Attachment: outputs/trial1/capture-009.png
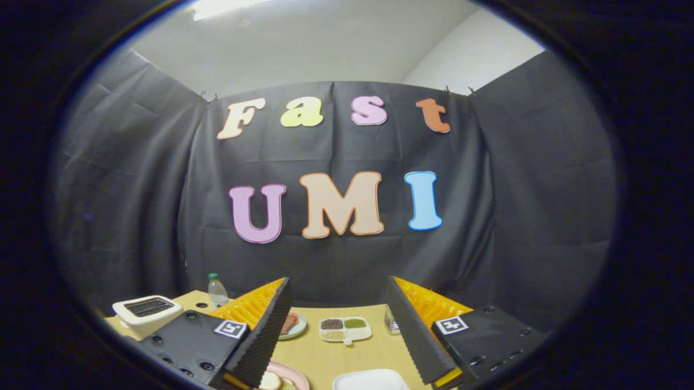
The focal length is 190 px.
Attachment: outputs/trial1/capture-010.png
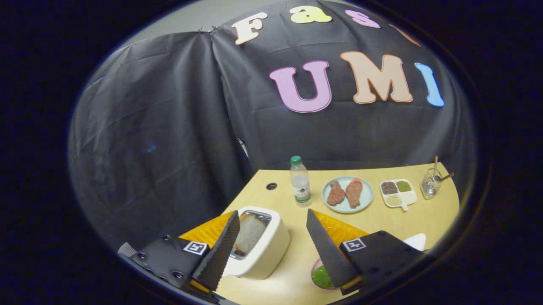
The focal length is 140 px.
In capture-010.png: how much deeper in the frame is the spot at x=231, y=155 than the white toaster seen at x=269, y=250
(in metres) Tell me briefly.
The gap is 0.601 m.
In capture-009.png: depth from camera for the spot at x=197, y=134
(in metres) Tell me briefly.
Roughly 0.889 m from the viewpoint.
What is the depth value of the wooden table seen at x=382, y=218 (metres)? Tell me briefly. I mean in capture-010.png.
The wooden table seen at x=382, y=218 sits about 0.323 m away.
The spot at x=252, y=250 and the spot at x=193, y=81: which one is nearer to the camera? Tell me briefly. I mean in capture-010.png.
The spot at x=252, y=250.
